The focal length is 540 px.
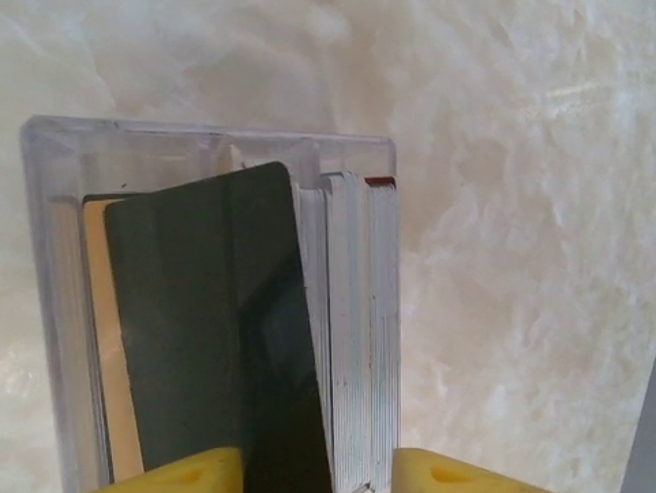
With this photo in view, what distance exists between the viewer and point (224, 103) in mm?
173

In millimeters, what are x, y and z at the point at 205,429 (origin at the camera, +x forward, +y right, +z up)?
(103, -24, -36)

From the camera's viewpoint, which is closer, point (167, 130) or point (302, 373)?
point (302, 373)

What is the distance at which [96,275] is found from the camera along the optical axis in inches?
5.83

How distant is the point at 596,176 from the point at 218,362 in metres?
0.295

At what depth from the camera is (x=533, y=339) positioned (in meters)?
0.297

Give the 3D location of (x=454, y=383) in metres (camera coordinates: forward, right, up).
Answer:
(0.257, 0.061, -0.066)

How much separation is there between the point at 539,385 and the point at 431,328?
0.344ft

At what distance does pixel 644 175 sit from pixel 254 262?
1.166 feet

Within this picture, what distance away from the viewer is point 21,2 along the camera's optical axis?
5.36 inches

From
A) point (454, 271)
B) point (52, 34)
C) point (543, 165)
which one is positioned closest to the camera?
point (52, 34)

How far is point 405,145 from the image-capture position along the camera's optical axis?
0.735 ft

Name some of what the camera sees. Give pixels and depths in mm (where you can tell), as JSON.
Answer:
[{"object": "dark card", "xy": [221, 333], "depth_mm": 99}, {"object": "clear slotted case", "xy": [356, 333]}]

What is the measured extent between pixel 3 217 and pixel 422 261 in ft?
0.525

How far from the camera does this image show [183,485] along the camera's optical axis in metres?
0.074

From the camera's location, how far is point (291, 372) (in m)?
0.092

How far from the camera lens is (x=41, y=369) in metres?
0.144

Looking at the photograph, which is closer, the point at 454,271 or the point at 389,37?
the point at 389,37
